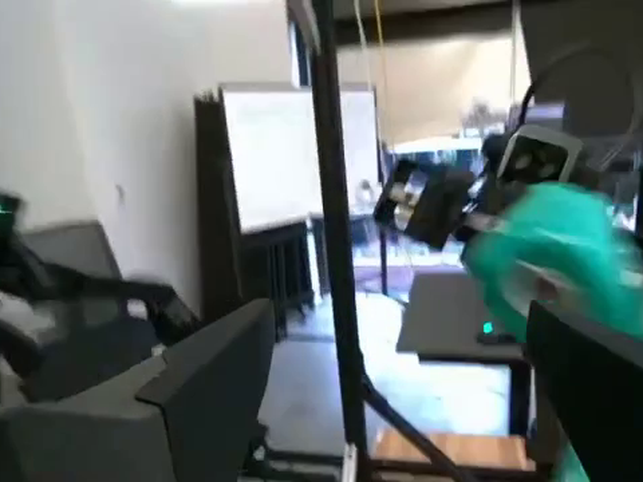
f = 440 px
Query: What is the distance between the camera and the point at (93,210)? Use m.
Result: 2.52 meters.
Query: What is the distance between the camera and the point at (481,319)? Use m.
Result: 1.16 meters.
Query: What is the distance between the camera and the point at (304,169)? Use m.
Result: 2.92 meters.
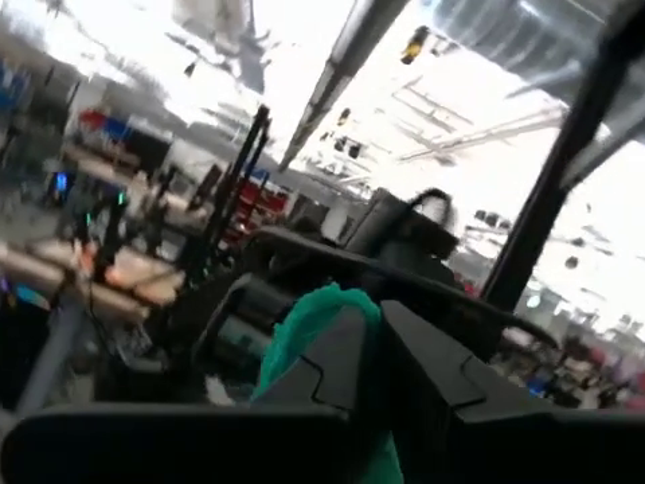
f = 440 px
Query: What is the distance between the camera and the point at (624,27)? Use m.
Result: 0.47 meters.
Query: What is the distance between the camera and the point at (237,303)? Use m.
Result: 0.22 meters.
Query: What is the distance between the camera and the point at (397,448)? Use m.
Result: 0.08 meters.
